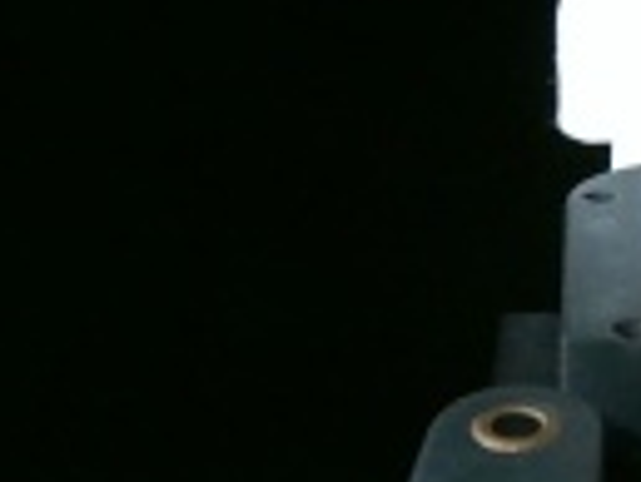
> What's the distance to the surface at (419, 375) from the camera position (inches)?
approximately 48.4in
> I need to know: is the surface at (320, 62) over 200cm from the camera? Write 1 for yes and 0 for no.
0
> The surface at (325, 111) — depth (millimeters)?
approximately 1200mm
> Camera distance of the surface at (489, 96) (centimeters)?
approximately 124.0cm
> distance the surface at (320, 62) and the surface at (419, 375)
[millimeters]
approximately 362mm
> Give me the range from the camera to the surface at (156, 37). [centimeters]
approximately 116.0cm
